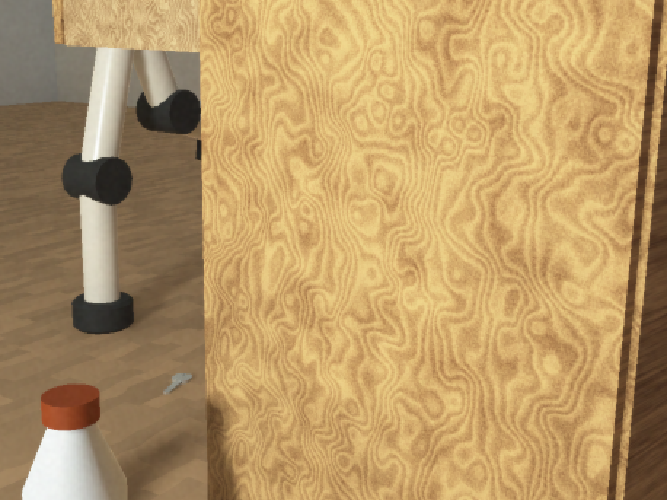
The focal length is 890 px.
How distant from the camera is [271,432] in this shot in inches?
20.56

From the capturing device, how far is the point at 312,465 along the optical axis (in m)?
0.50

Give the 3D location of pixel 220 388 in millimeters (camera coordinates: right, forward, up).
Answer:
(-70, 552, -86)

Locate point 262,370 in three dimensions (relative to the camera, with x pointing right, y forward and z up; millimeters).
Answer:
(-41, 519, -71)

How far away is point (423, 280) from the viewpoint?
0.42 metres

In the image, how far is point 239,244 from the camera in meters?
0.52

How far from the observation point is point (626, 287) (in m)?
0.34

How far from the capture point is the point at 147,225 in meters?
1.62

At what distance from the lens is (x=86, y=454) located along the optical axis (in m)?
0.46

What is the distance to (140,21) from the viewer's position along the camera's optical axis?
0.59 m

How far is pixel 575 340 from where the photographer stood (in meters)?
0.36

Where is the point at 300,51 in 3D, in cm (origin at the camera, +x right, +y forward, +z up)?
(-1.7, 45.2, 10.1)
